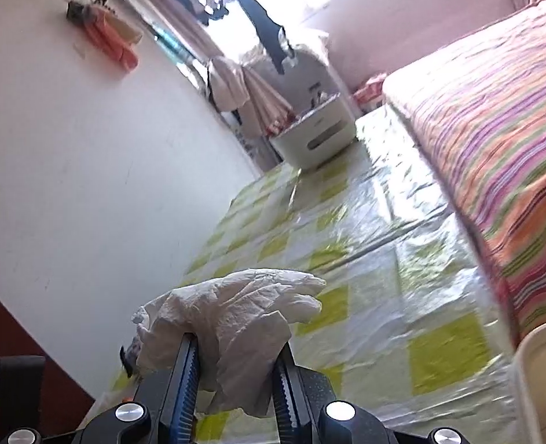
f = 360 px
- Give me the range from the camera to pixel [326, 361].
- That's 11.1 inches.
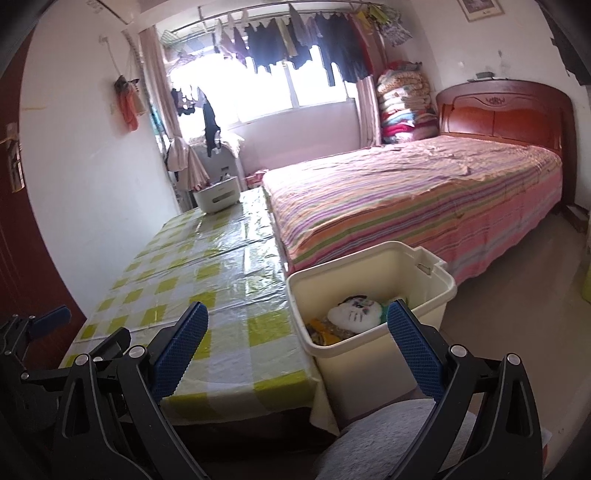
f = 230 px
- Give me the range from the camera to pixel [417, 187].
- That's 23.3 inches.
